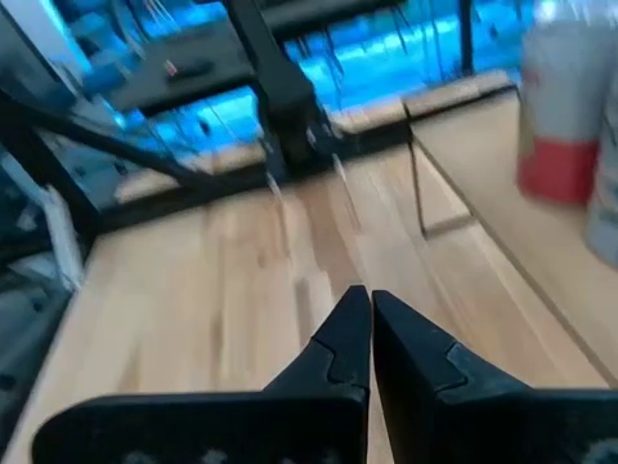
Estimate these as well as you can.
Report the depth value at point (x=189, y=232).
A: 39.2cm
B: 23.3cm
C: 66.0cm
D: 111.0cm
C
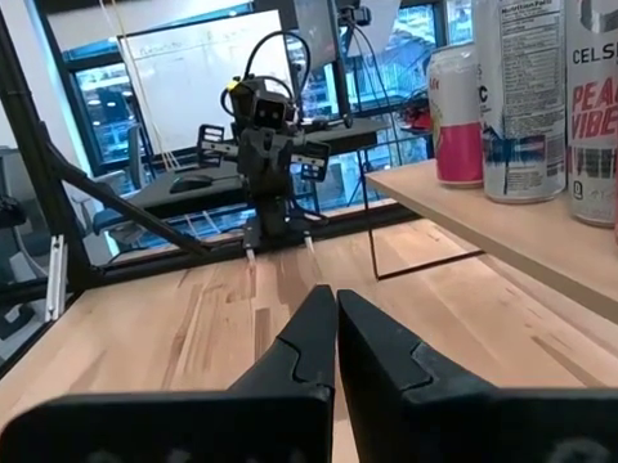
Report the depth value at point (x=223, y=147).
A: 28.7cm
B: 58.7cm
B
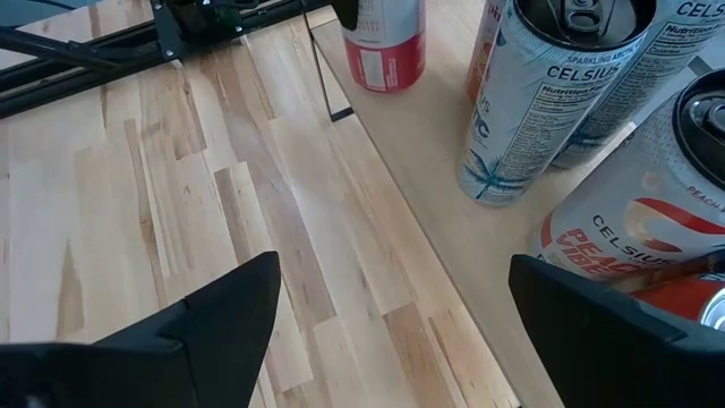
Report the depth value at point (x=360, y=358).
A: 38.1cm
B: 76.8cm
A
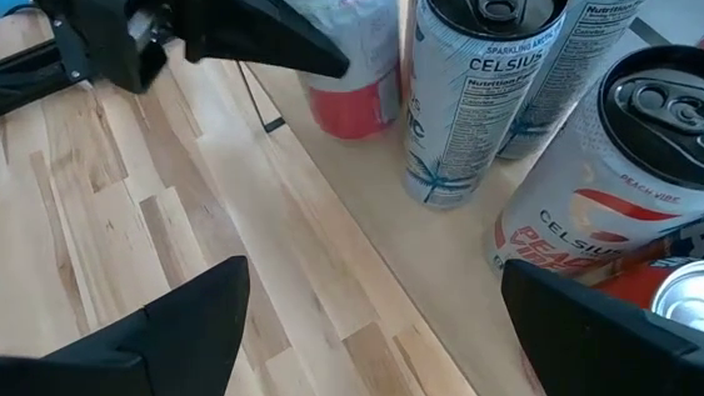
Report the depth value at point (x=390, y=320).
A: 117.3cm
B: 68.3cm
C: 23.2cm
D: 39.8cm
D
